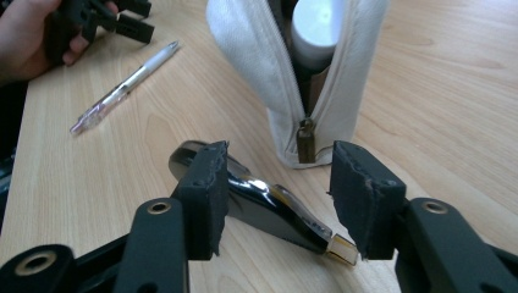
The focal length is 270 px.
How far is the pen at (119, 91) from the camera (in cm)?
28.2
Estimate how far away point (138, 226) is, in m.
0.061
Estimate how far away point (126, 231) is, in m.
0.163
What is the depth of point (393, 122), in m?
0.170
